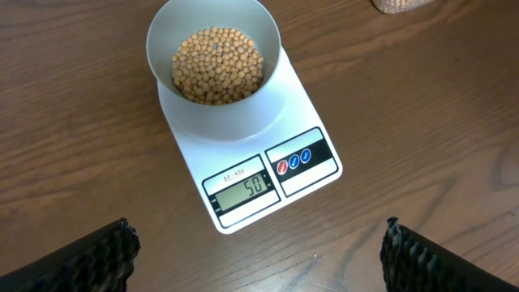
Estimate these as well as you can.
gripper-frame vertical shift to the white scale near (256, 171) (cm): down by 8
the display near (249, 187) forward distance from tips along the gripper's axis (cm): 16
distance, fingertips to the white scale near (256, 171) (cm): 19
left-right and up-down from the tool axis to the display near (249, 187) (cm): left by 1 and down by 9
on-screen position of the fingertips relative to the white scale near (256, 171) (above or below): below
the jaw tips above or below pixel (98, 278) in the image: above
